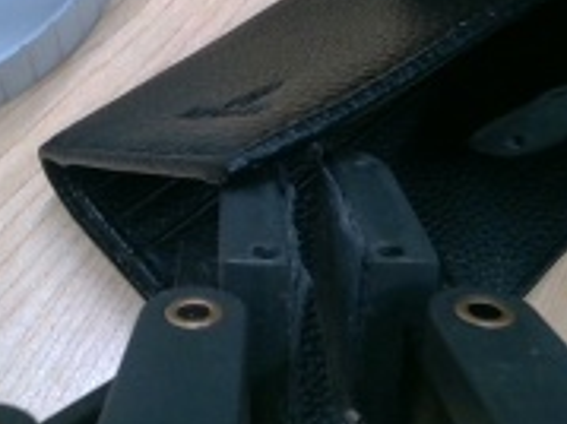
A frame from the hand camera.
- Can you tell how far the spot at pixel [115, 143] is from the camera? Use inches.
- Approximately 4.8 inches.
- The spot at pixel [555, 378] is how far from the camera? Use inches.
- Approximately 2.5 inches.
- What distance separates the spot at pixel [422, 137] from the camera? Use inches.
- Approximately 7.3 inches.
- Say how far the spot at pixel [555, 378] is from the spot at pixel [422, 137]. Use inches.
- Approximately 5.0 inches.
- Let me know the depth of the spot at pixel [457, 210]. Use inches.
- Approximately 7.0 inches.
- how far between the spot at pixel [470, 213] and the spot at pixel [153, 207]
Use inches.
- Approximately 3.1 inches.
